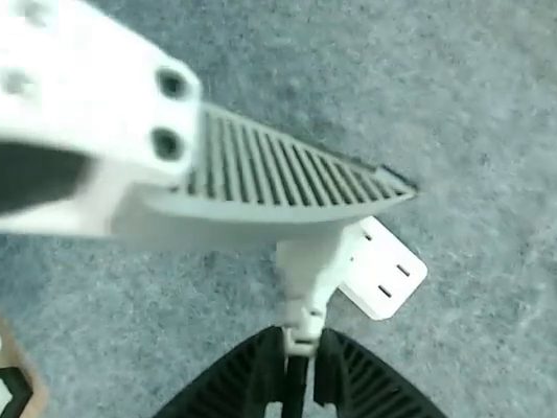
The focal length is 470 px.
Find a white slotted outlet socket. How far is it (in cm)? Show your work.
Pixel: (387, 272)
Endpoints: (349, 298), (401, 242)
Apparent span = sqrt((401 - 349)^2 + (298 - 242)^2) = 76 px
Real span: about 3.2 cm
Depth = focal length * real span / apparent span = 470 * 3.2 / 76 = 19.8 cm
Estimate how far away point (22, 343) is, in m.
0.190
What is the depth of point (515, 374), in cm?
20.8
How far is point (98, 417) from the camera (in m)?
0.187
